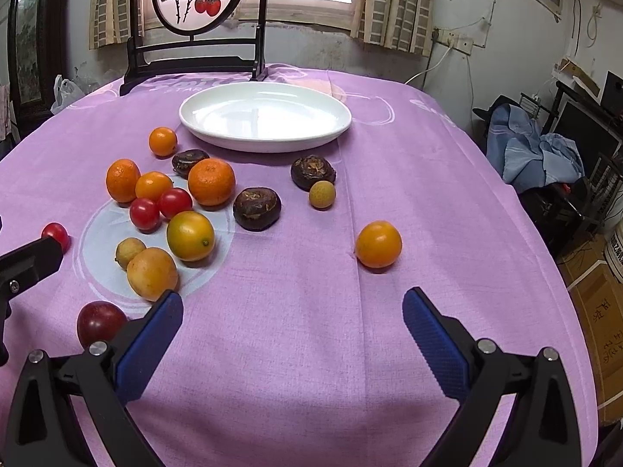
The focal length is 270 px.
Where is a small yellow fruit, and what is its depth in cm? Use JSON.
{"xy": [322, 195], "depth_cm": 24.7}
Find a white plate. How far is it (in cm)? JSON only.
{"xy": [257, 117], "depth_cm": 39.3}
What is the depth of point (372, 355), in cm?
15.0
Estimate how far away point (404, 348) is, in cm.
15.4
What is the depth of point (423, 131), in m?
0.407
